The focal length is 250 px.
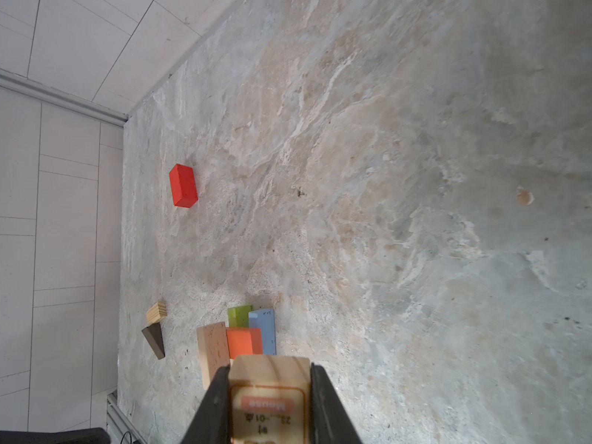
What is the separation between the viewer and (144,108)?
22.67 inches

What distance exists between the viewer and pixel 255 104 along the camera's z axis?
33.7cm

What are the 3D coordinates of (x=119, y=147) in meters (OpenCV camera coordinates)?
(-0.520, -0.204, 0.698)

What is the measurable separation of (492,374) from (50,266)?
2.722 feet

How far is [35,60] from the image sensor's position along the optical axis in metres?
0.489

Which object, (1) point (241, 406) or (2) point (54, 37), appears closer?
(1) point (241, 406)

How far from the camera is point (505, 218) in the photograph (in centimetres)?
17.9

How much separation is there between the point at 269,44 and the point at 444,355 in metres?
0.363

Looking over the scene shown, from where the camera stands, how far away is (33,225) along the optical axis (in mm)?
537

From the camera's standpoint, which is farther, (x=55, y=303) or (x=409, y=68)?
(x=55, y=303)

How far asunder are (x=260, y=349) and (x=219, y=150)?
273mm

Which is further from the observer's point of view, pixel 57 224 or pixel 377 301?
pixel 57 224

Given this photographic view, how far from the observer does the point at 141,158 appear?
1.883 ft

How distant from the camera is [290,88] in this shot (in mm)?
302

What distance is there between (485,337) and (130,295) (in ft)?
2.177

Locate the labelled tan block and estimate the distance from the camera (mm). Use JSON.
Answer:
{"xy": [268, 400], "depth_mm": 73}

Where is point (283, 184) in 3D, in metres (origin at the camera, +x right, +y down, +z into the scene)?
(-0.017, -0.040, 0.297)

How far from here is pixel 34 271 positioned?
53.0 cm
